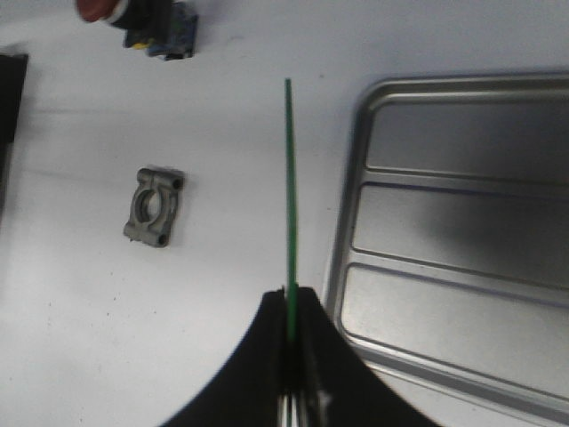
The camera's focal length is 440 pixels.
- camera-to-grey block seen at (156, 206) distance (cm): 33
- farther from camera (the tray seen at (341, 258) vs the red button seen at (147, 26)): red button
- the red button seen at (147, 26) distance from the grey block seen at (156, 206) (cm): 13
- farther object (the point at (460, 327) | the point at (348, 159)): point at (348, 159)
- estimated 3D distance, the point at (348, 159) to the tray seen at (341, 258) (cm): 5
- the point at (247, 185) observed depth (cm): 28
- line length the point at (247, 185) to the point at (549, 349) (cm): 18
